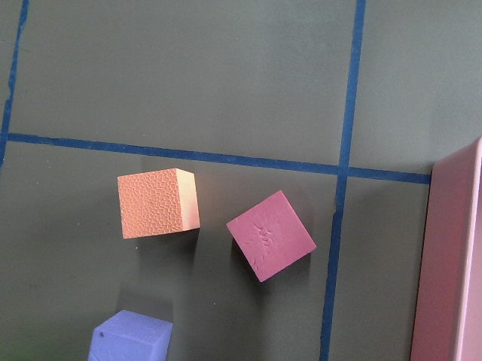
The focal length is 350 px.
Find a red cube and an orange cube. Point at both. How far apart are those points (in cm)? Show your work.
Red cube: pixel (270, 235), depth ≈ 31.5 cm
Orange cube: pixel (158, 202), depth ≈ 32.8 cm
Offset in the image plane ≈ 10.8 cm
Depth offset = 32.8 − 31.5 = 1.3 cm
Total distance = √(offset in the image plane² + depth offset²) = √(10.8² + 1.3²) = 10.9 cm
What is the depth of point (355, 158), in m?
0.37
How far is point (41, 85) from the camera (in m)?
0.42
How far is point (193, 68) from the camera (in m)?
0.40
